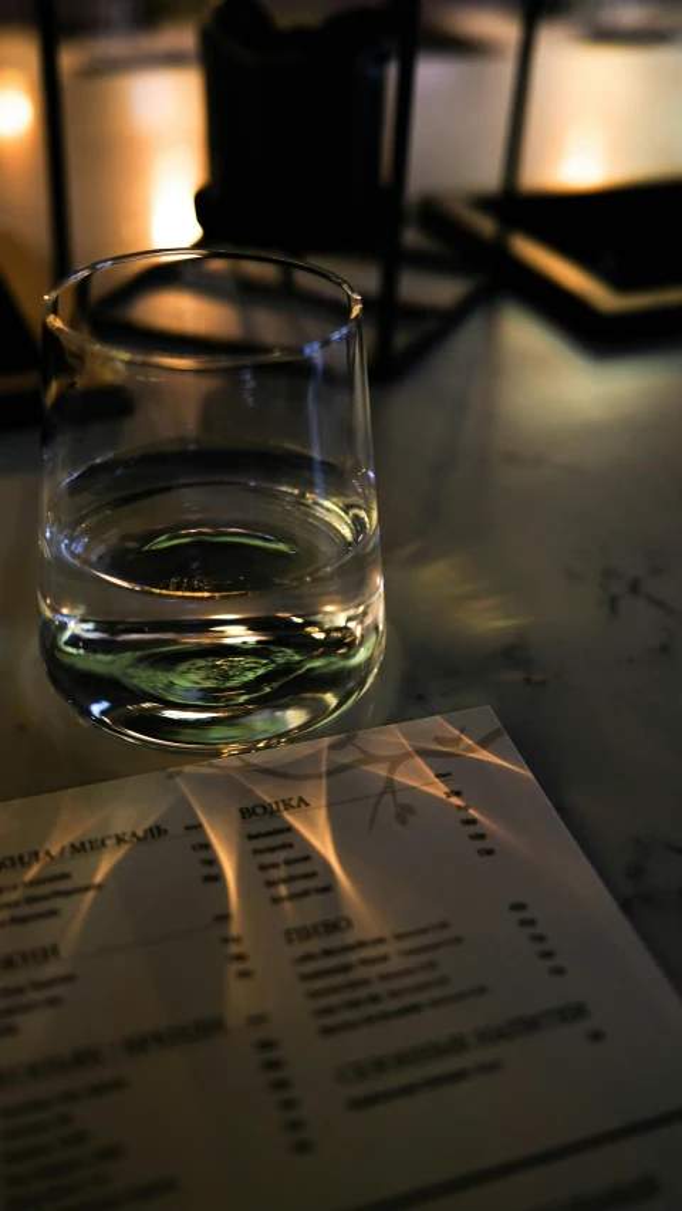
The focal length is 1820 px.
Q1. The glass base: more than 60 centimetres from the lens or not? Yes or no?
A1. No

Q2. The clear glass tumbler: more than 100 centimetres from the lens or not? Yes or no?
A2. No

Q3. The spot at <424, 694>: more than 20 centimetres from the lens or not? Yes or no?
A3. Yes

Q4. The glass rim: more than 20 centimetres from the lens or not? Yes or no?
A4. Yes

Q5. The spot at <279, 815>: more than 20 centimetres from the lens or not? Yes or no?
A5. Yes

